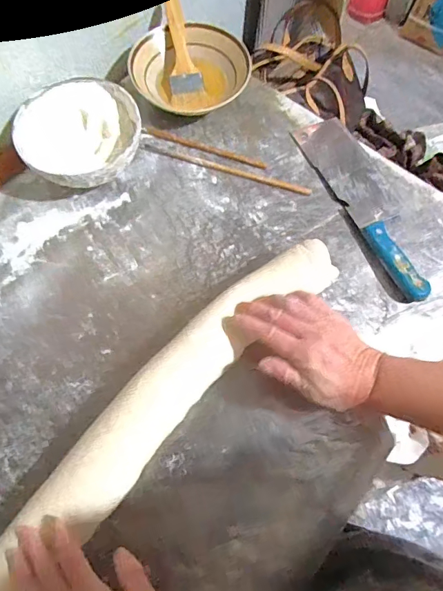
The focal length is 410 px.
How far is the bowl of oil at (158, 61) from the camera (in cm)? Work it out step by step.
Opposite edges: (127, 69), (251, 69)
Physical size parallel to the image plane ≈ 17.8 cm
Size in pixels = 251 - 127 = 124 px
Depth = focal length * physical size / size in pixels = 410 * 17.8 / 124 = 58.9 cm
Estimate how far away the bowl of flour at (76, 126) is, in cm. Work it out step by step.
Opposite edges: (11, 131), (142, 131)
Physical size parallel to the image plane ≈ 17.0 cm
Size in pixels = 142 - 11 = 131 px
Depth = focal length * physical size / size in pixels = 410 * 17.0 / 131 = 53.2 cm
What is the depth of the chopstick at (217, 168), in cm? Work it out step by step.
Opposite edges: (143, 145), (310, 194)
Physical size parallel to the image plane ≈ 24.0 cm
Size in pixels = sqrt((310 - 143)^2 + (194 - 145)^2) = 174 px
Depth = focal length * physical size / size in pixels = 410 * 24.0 / 174 = 56.6 cm
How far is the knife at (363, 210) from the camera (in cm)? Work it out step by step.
Opposite edges: (312, 124), (431, 293)
Physical size parallel to the image plane ≈ 27.0 cm
Size in pixels = sqrt((431 - 312)^2 + (293 - 124)^2) = 207 px
Depth = focal length * physical size / size in pixels = 410 * 27.0 / 207 = 53.5 cm
